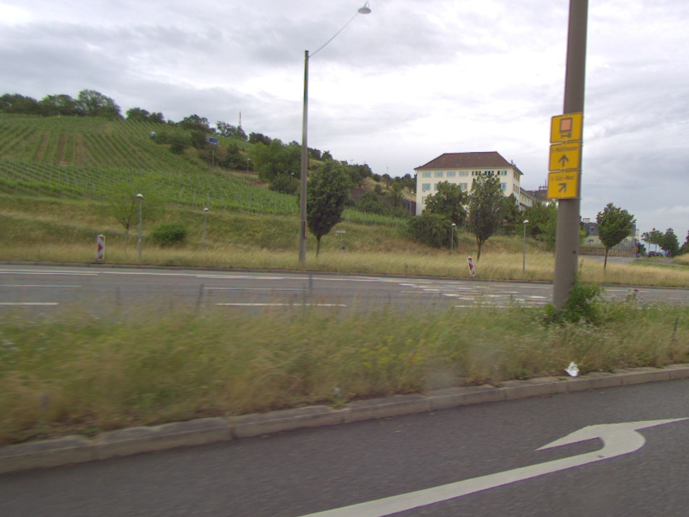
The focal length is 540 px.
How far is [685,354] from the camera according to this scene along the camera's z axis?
7719mm

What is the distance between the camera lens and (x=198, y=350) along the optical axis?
594 centimetres

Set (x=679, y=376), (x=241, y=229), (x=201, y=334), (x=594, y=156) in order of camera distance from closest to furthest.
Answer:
(x=201, y=334) → (x=679, y=376) → (x=594, y=156) → (x=241, y=229)

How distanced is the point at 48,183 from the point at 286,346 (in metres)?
70.7

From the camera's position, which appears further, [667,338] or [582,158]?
[582,158]

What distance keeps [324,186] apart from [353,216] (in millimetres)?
41368

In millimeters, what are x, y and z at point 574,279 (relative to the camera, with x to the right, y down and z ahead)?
(3875, 335, 8719)

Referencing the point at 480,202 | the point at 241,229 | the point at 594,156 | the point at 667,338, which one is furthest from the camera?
the point at 241,229

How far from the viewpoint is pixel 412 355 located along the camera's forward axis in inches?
221

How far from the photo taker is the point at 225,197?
266 feet

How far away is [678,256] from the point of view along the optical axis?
7335 cm

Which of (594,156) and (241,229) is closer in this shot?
(594,156)

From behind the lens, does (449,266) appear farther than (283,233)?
No

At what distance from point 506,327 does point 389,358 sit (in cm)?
214

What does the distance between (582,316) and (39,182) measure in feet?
247

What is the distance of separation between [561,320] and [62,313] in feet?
21.4

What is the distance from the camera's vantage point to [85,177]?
83.6 m

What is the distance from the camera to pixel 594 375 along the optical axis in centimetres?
651

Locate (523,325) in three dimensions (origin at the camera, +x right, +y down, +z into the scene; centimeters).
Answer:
(280, 101, 818)

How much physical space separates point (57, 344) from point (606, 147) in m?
7.97

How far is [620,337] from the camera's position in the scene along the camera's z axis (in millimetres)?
7407

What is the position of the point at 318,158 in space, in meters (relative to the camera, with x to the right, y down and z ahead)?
(-1.77, -6.79, 38.64)

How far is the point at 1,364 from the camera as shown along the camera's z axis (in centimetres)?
535
